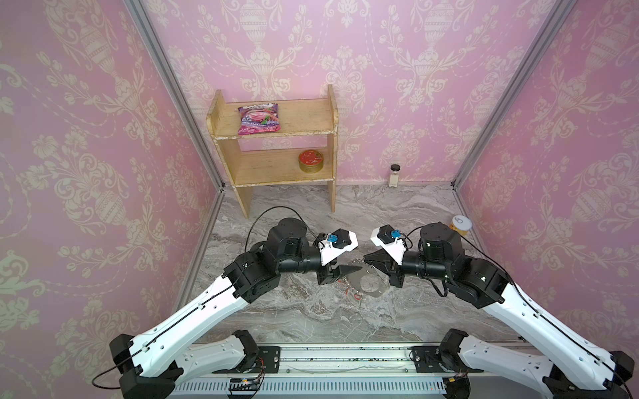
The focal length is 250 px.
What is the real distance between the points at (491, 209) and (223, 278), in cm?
104.8
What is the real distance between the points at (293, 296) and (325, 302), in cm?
11.5
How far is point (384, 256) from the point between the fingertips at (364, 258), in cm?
7.6
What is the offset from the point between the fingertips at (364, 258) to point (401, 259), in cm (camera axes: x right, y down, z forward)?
7.2, -1.4, -7.9
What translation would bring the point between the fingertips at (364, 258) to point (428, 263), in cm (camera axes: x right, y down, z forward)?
12.0, -1.2, -11.1
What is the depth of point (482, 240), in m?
1.07
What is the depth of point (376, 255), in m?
0.59
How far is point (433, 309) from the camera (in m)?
0.85
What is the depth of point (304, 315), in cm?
83.5
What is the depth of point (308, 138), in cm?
107.3
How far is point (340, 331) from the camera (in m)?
0.80
